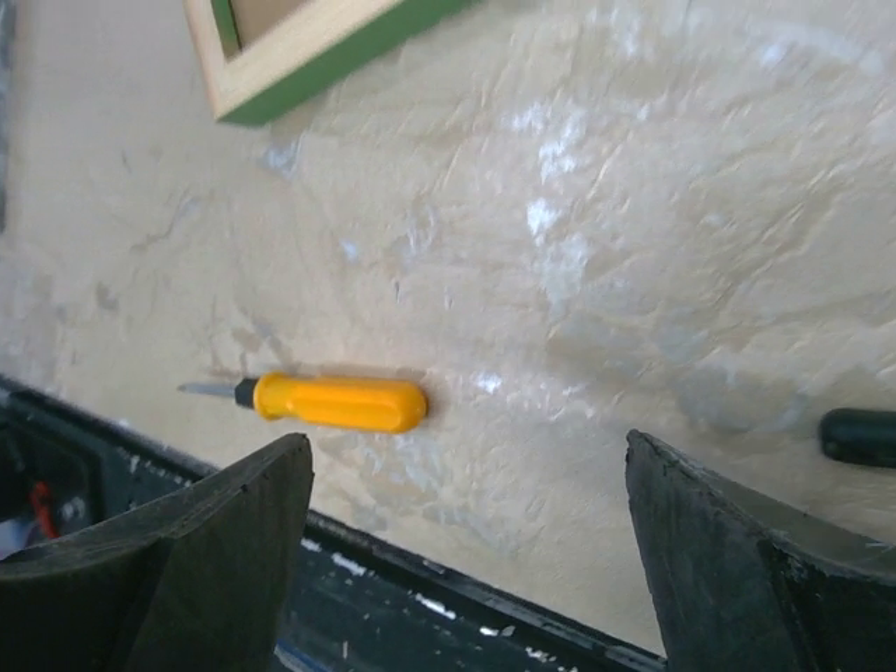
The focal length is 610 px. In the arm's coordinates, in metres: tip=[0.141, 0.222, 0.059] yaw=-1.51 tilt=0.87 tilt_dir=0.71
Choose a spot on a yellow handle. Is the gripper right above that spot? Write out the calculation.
Yellow handle: at (368, 405)
Going straight down, the gripper lands at: (550, 413)
Offset right in the image ≈ -0.058 m
Offset up in the image ≈ -0.001 m
Image right, in the arm's axes = (cos(yaw), sin(yaw)) = (cos(-1.51), sin(-1.51)) = (0.061, -0.998)
Image up, in the arm's axes = (-sin(yaw), cos(yaw)) = (0.998, 0.061)
Move = offset right × image right + offset up × image up = -0.058 × (0.061, -0.998) + (-0.001) × (0.998, 0.061) = (-0.005, 0.058) m
Goal = tip + move = (0.141, 0.222) + (-0.005, 0.058) = (0.136, 0.280) m
Distance to move = √((-0.005)² + 0.058²) = 0.058 m
Lined up (within 0.02 m)? 0.058 ≥ 0.02, so no
